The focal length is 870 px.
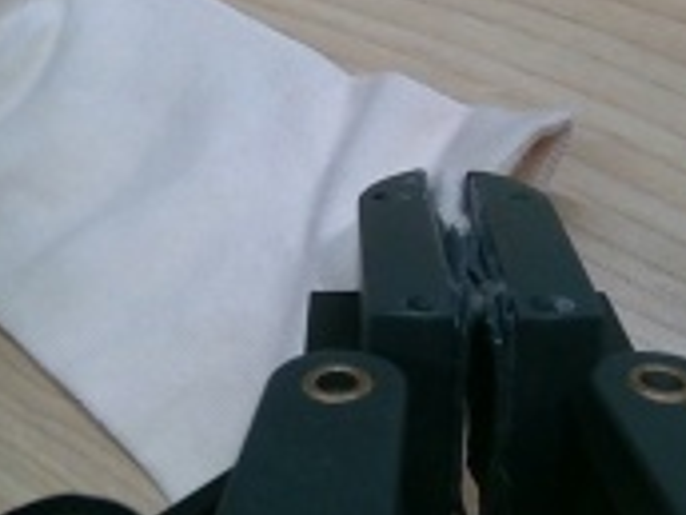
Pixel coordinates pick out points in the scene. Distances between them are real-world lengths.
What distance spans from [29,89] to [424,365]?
144mm

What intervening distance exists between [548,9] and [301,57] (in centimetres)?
5.3

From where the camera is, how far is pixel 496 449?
0.081 metres

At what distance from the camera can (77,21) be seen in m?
0.197

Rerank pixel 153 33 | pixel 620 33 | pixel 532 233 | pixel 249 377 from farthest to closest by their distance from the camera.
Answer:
pixel 153 33 → pixel 620 33 → pixel 249 377 → pixel 532 233

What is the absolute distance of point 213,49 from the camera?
0.186m

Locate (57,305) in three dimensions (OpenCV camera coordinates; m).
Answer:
(-0.053, 0.009, 0.166)

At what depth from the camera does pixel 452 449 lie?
8.2 centimetres

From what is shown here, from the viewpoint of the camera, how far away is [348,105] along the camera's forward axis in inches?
6.76

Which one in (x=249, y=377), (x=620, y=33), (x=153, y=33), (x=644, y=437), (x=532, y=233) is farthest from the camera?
(x=153, y=33)

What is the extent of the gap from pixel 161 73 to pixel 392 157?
0.061 meters

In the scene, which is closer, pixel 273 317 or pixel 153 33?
pixel 273 317

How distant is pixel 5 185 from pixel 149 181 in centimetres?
3.2

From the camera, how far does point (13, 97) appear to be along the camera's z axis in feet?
0.632

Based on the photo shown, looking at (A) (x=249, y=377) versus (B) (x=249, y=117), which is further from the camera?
(B) (x=249, y=117)

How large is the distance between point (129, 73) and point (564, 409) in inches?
5.45

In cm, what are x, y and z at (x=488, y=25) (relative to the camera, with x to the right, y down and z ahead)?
(3.1, -4.8, 17.7)

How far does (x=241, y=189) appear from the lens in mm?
167

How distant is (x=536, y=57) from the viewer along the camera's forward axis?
0.171 m

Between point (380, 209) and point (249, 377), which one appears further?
point (249, 377)

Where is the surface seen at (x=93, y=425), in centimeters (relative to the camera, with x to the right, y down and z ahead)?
(-4.3, 2.9, 15.6)

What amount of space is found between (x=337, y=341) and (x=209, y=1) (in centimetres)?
13.0

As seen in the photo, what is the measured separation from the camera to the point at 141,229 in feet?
0.554
